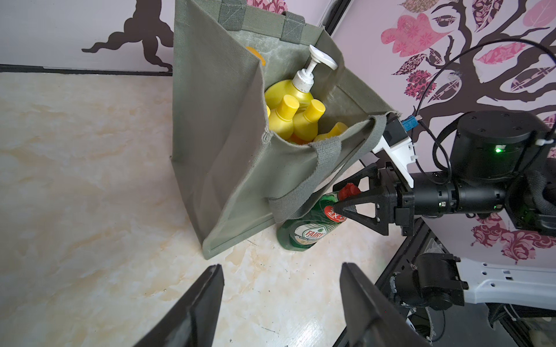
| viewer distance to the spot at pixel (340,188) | 33 cm |
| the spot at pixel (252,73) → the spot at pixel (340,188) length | 23 cm |
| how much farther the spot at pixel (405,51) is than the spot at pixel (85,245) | 35 cm |
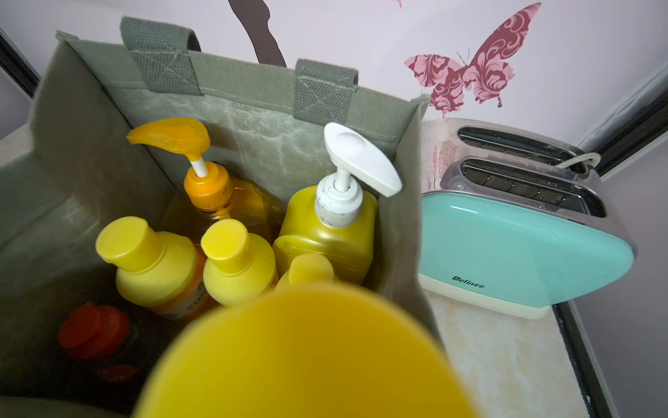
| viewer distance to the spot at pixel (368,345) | 7 cm |
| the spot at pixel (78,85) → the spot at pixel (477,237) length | 38 cm |
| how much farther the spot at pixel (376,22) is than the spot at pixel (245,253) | 20 cm |
